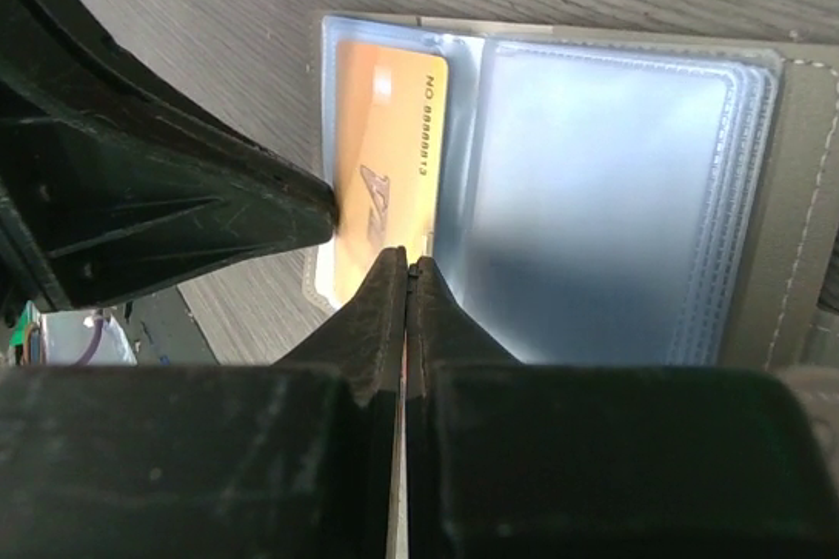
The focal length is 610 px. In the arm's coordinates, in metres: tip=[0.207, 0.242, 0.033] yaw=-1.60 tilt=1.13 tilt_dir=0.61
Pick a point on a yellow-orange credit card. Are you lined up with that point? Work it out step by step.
Yellow-orange credit card: at (390, 88)
Where the gripper would land if it went straight down: (464, 256)
Error right in the picture: about -0.017 m
Error up in the picture: about 0.045 m
Picture right, in the arm's axes = (cos(yaw), sin(yaw)) = (cos(-1.60), sin(-1.60)) = (-0.029, -1.000)
Picture up, in the arm's axes = (-sin(yaw), cos(yaw)) = (1.000, -0.029)
Move = error right * picture right + error up * picture up = -0.017 * (-0.029, -1.000) + 0.045 * (1.000, -0.029) = (0.045, 0.016) m
Goal = tip + move = (0.207, 0.242) + (0.045, 0.016) = (0.252, 0.258) m
Distance to move = sqrt(0.045^2 + 0.016^2) = 0.048 m
Lined up (within 0.02 m)? 0.048 >= 0.02, so no
